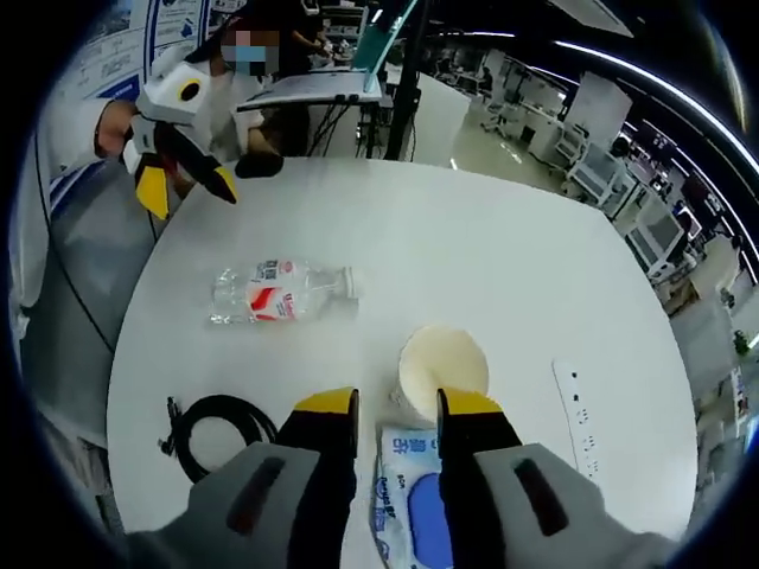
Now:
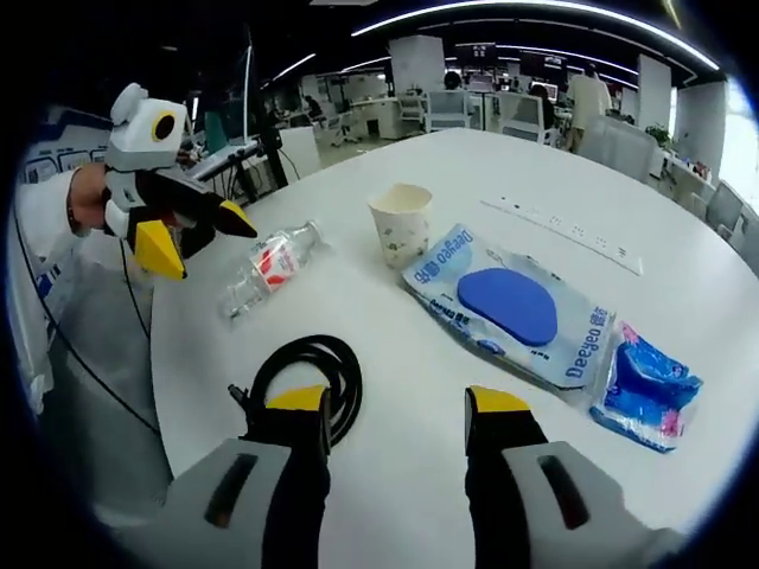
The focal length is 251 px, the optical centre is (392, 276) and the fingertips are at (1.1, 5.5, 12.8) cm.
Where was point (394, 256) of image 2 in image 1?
[396, 402]
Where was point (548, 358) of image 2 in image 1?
out of view
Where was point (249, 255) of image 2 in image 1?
[251, 276]
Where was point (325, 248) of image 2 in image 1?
[351, 307]
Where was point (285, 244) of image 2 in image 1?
[293, 295]
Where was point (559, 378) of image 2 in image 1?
out of view
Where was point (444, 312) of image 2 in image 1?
[382, 495]
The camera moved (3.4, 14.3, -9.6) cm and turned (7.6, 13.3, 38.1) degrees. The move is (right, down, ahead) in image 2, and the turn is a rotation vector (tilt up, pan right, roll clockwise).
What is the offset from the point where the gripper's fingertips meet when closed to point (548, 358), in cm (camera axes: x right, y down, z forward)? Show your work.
Match in image 1: out of view, so can't triangulate
Depth by eye ≈ 17.3 cm
Right of the camera ≈ 13.1 cm
Down from the camera ≈ 6.9 cm
Offset = (right, down, depth) - fingertips = (13.1, 6.9, 17.3) - (1.1, 5.5, 12.8) = (12.0, 1.4, 4.5) cm
Would closing now pinch that exact spot? no
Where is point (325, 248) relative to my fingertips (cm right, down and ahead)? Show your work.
Match in image 1: (351, 307)
Lens distortion: small
Without the rotation = (351, 307) rotated by (-7.6, -13.3, -38.1) degrees = (332, 382)
Shift in y = 382 - 248 = 134 px
Pixels from centre = 382 - 276 = 106 px
Depth = (focal length · move down - pixels from centre · move ahead) / shift = (251 · 14.3 - 106 · (-9.6)) / 134 = (3589.3 - (-1017.6)) / 134 = 4606.9 / 134 = 34.4 cm
Right of the camera ≈ -9.5 cm
Down from the camera ≈ -4.0 cm
Offset = (right, down, depth) - fingertips = (-9.5, -4.0, 34.4) - (1.1, 5.5, 12.8) = (-10.6, -9.5, 21.6) cm
Would closing now pinch that exact spot? no
